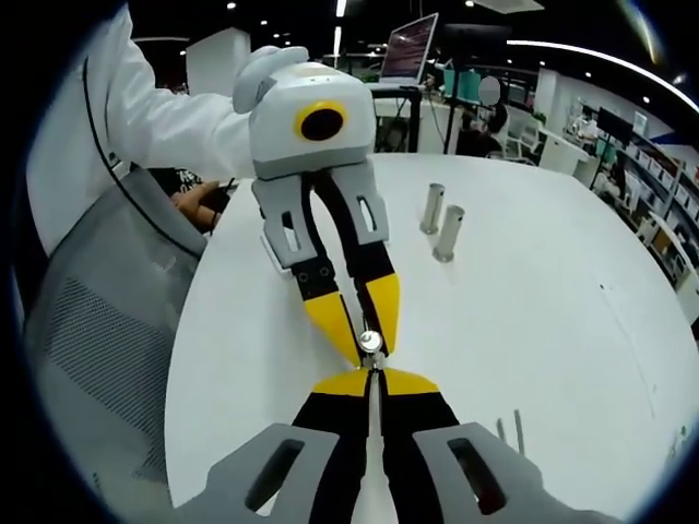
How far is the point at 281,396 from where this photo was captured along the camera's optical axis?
6.06 inches

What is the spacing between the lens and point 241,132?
157 millimetres

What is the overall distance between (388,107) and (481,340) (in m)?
1.918

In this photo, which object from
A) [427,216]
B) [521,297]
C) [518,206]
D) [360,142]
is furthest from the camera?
[518,206]

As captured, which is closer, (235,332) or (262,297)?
(235,332)

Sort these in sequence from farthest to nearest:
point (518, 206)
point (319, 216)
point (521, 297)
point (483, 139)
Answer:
point (483, 139) → point (518, 206) → point (319, 216) → point (521, 297)

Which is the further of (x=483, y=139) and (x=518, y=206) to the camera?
(x=483, y=139)

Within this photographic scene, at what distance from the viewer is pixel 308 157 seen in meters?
0.122

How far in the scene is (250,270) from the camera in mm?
248

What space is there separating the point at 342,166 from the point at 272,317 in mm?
148

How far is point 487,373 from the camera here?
0.164m

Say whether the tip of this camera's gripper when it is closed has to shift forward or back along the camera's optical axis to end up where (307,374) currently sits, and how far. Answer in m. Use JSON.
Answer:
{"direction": "forward", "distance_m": 0.043}

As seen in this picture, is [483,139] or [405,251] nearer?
[405,251]

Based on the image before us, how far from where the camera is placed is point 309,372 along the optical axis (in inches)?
6.70

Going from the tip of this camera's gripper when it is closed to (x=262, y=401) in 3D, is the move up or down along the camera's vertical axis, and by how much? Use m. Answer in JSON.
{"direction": "down", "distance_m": 0.043}

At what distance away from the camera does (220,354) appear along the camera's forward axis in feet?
0.572

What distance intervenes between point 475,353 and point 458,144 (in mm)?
2216

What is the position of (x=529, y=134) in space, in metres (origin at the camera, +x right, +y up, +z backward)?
(2.180, 1.759, -2.111)

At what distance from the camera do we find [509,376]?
160 millimetres

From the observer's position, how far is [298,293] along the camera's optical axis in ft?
0.742

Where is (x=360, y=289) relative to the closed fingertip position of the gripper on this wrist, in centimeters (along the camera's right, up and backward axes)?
(-0.6, 4.9, -1.1)

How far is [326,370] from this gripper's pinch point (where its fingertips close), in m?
0.061

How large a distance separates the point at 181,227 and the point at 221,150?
159 millimetres

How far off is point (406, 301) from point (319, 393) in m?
0.152

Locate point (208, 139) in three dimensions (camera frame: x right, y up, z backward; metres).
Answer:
(-0.148, 0.123, -0.159)

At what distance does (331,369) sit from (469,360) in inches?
4.57

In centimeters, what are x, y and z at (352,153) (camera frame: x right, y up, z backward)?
(-0.7, 7.1, -13.2)
